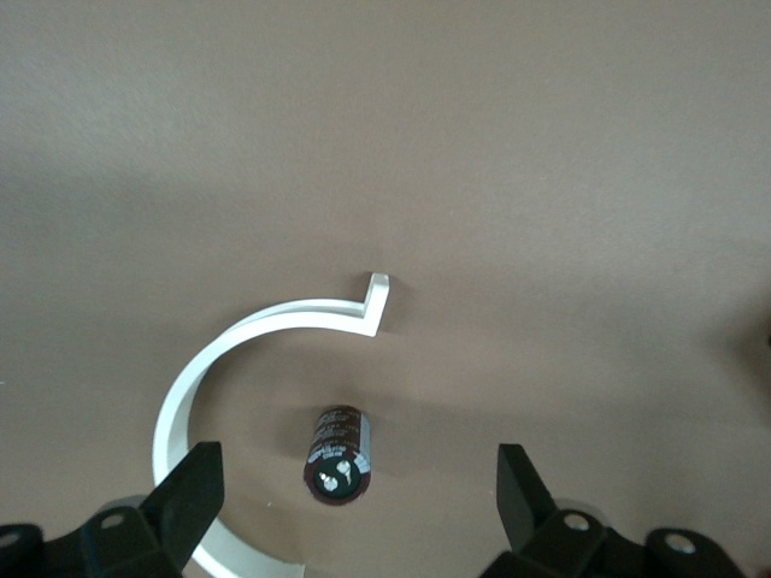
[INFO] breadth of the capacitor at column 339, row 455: 1.1 in.
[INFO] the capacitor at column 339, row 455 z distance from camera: 7.8 in.
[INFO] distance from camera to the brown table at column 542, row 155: 8.9 in.
